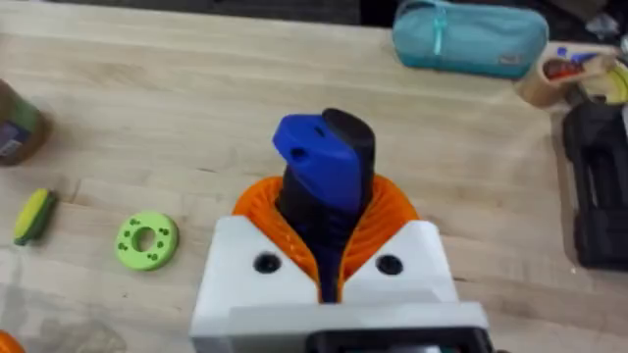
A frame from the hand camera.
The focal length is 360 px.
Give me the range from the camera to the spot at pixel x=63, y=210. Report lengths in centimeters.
It's 58.4 cm away.

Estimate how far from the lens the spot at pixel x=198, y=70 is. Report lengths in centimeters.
About 66.1 cm from the camera.

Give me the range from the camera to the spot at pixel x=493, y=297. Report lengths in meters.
The depth is 0.482 m.

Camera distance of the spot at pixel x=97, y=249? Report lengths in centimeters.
55.5 cm, roughly.

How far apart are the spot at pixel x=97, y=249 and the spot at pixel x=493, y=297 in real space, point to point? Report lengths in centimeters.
Estimated: 58.3 cm.

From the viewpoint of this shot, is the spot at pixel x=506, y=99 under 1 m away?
Yep

